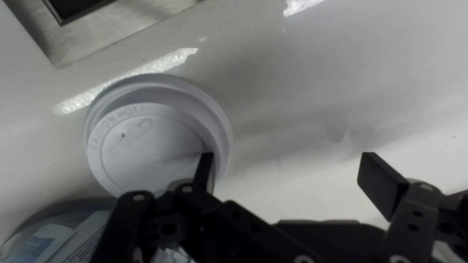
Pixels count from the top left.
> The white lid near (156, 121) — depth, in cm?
14.7 cm or so.
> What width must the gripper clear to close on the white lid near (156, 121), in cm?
Approximately 8.3 cm.
